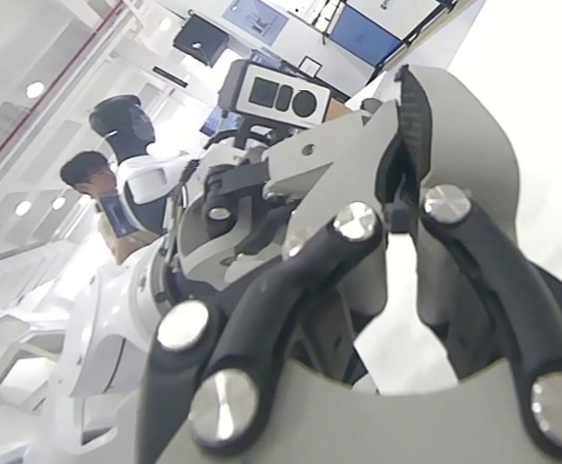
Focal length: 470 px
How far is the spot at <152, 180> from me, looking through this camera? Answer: 160.4 cm
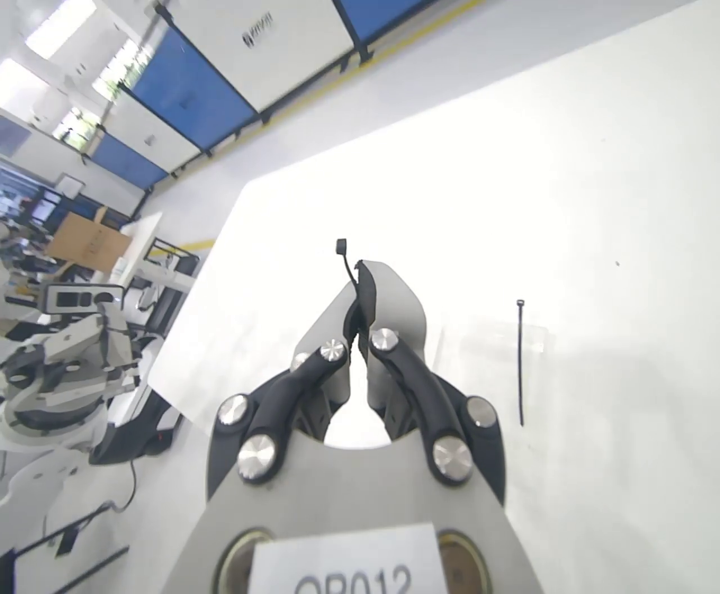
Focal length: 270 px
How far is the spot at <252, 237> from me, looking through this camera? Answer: 58.4 cm
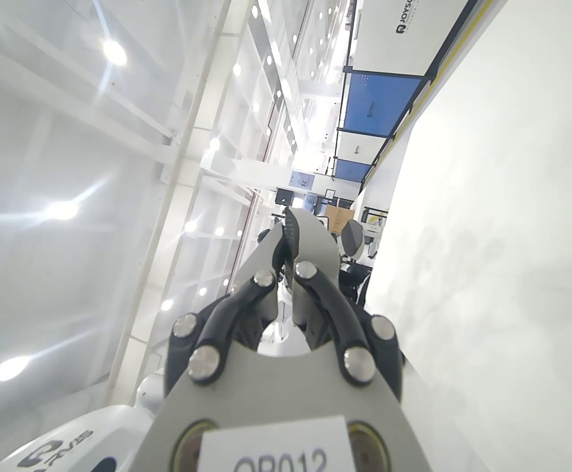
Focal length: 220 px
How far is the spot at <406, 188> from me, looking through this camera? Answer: 54.5 cm
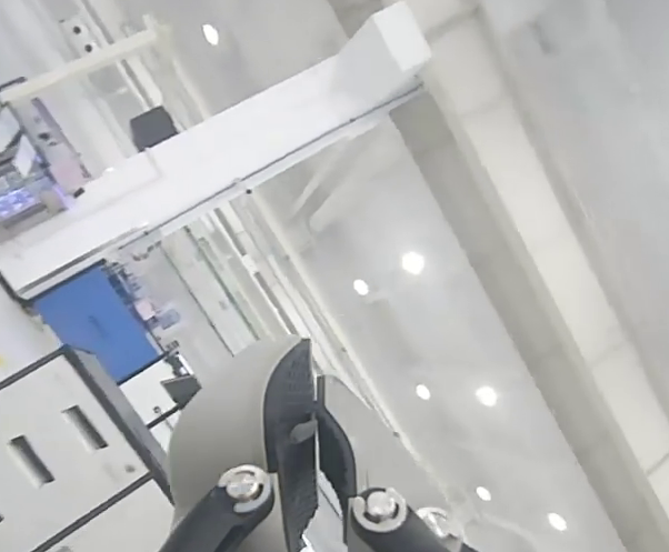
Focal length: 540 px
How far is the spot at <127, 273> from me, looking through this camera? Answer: 497.9 cm
